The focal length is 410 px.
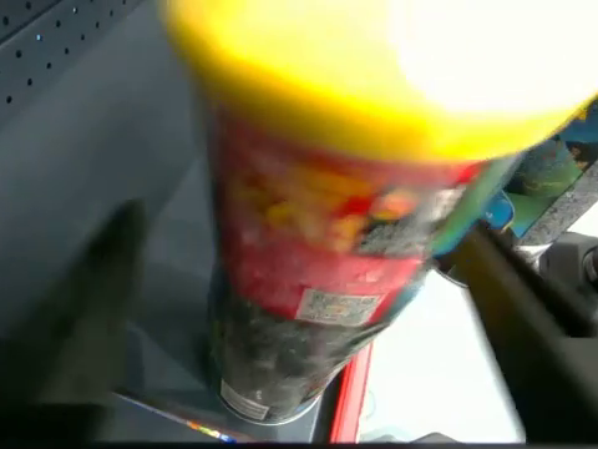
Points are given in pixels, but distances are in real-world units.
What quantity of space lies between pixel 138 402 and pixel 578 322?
0.653 feet

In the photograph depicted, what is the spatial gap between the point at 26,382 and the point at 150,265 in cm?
19.7

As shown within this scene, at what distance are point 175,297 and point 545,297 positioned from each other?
7.89 inches

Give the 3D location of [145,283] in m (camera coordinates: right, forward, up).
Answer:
(-0.095, 0.248, -0.037)

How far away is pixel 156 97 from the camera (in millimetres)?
357

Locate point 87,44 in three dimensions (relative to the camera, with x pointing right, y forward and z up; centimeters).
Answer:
(-20.5, 38.8, 17.5)

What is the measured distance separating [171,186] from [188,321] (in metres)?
0.108

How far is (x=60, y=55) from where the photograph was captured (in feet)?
1.168

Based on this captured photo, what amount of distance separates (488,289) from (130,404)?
0.185m

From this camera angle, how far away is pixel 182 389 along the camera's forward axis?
0.216m

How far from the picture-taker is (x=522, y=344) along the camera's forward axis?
0.095 metres

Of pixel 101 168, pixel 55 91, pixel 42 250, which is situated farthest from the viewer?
pixel 55 91

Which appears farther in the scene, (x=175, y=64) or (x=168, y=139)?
(x=175, y=64)

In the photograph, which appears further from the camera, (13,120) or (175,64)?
(175,64)

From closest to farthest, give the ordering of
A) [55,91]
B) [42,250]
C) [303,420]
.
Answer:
[303,420] → [42,250] → [55,91]

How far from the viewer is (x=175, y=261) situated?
10.28 inches

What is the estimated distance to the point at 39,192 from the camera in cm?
27.6

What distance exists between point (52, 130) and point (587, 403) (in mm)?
360

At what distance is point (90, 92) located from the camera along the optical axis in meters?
0.349

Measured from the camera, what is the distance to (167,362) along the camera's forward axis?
0.223 m

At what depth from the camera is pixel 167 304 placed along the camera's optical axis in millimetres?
243

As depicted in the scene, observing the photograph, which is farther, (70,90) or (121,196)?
(70,90)

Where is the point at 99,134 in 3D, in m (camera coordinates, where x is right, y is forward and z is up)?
(-0.161, 0.320, 0.072)
